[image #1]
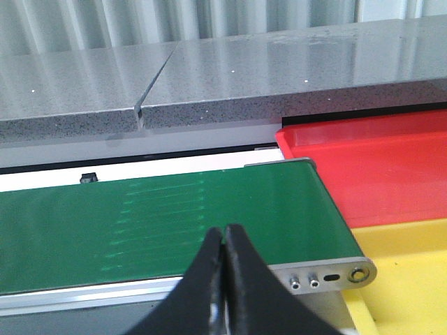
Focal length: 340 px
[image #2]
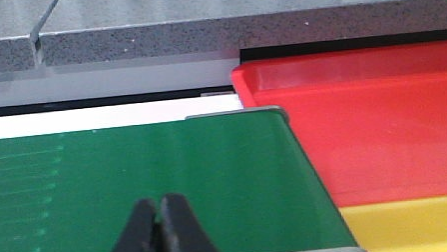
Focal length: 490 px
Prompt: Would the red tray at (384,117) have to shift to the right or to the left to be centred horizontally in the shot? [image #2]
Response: left

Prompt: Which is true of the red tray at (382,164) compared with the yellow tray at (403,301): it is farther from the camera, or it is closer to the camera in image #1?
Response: farther

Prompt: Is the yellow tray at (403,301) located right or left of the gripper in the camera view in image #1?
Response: right

